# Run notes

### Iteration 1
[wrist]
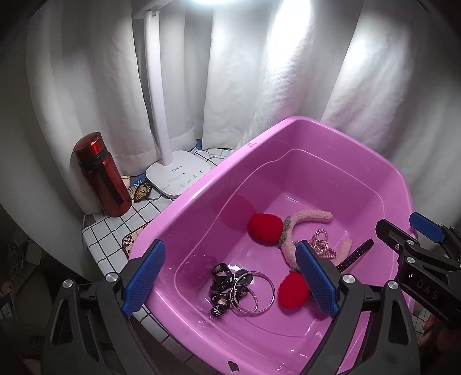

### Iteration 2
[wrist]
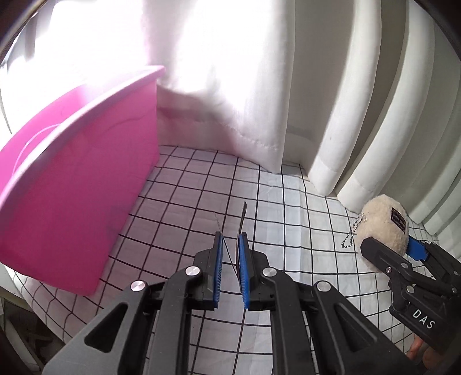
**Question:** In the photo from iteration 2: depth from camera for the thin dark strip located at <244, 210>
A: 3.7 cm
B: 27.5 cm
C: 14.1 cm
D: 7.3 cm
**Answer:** B

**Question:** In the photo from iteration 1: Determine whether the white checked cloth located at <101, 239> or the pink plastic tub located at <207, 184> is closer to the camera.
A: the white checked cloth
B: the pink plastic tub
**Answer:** B

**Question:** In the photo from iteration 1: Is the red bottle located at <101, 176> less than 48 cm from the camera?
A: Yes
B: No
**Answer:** A

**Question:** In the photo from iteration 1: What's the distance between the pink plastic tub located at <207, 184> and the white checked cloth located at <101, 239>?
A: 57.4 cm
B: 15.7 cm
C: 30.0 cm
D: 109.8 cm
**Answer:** C

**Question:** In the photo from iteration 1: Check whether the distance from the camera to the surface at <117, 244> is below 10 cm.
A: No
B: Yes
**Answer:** A

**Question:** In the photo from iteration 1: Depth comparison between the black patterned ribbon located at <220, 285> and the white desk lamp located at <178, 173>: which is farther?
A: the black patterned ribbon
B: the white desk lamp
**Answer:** B

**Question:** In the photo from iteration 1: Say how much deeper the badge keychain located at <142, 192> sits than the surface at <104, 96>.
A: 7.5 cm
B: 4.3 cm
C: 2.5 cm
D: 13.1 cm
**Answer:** D

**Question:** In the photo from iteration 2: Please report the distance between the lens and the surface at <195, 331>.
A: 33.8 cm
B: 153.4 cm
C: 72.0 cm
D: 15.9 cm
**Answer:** D

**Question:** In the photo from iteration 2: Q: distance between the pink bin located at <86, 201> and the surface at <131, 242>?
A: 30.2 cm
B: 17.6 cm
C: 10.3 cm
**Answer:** C

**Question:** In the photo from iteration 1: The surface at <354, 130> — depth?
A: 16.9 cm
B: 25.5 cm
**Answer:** B

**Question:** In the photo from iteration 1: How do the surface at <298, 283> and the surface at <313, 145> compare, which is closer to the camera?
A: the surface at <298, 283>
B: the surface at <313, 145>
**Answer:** A

